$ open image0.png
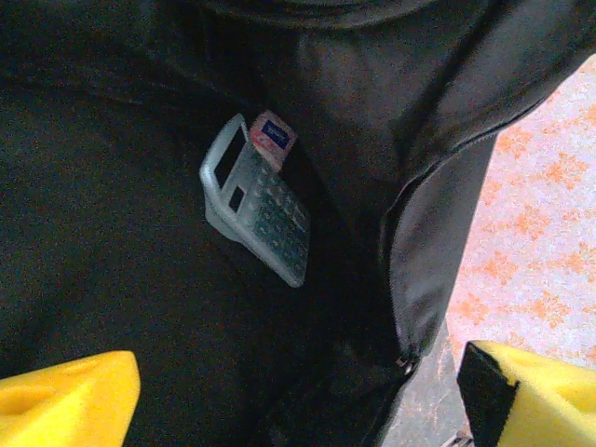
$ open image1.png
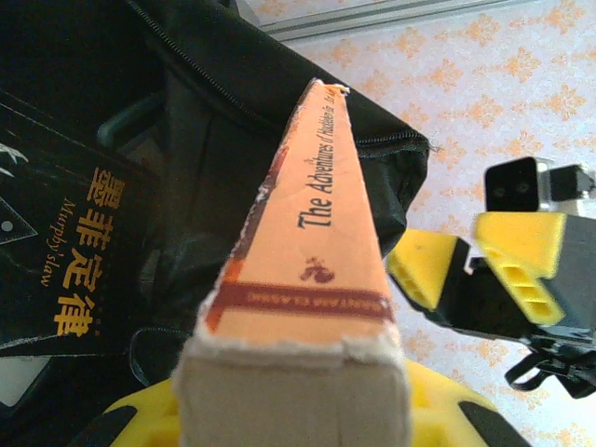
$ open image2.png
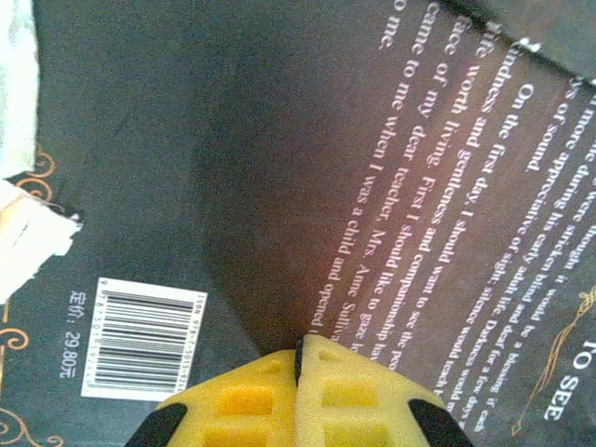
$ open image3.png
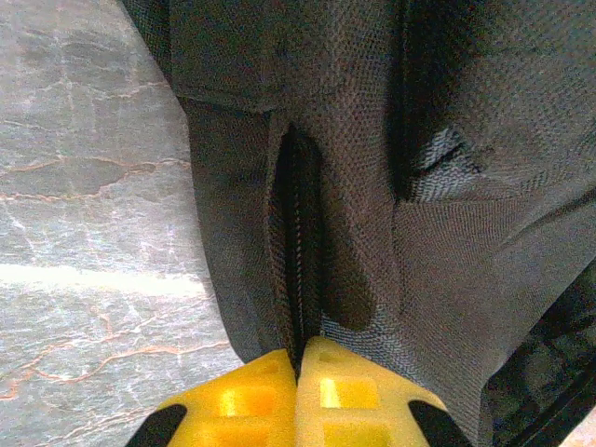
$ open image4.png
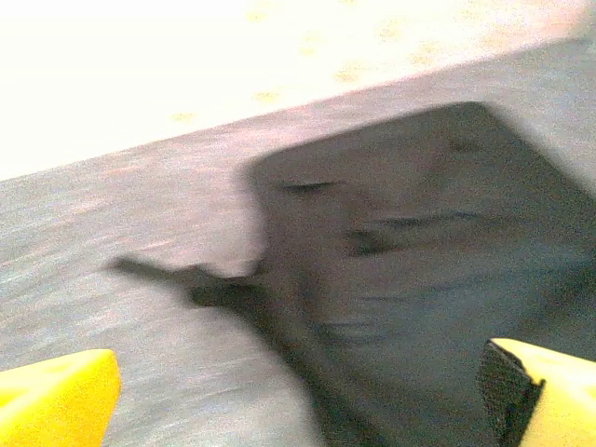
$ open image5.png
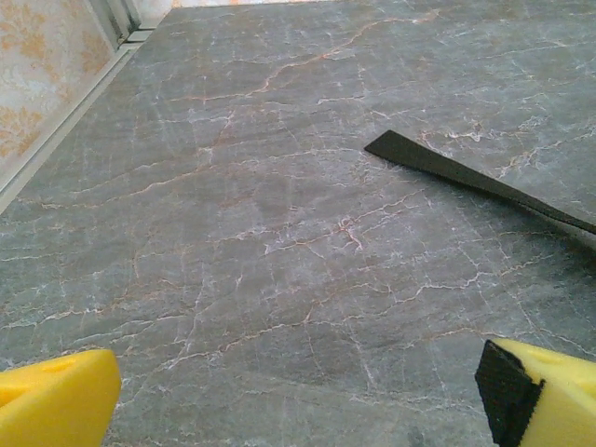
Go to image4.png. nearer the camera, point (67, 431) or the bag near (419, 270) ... point (67, 431)
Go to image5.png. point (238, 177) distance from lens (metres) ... 0.232
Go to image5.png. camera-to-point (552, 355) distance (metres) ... 0.079
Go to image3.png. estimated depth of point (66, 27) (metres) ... 0.137
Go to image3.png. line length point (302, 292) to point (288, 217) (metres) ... 0.020
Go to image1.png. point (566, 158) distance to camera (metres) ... 0.608
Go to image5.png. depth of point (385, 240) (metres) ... 0.190
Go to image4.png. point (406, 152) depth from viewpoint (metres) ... 0.368
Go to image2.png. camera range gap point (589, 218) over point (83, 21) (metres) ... 0.028
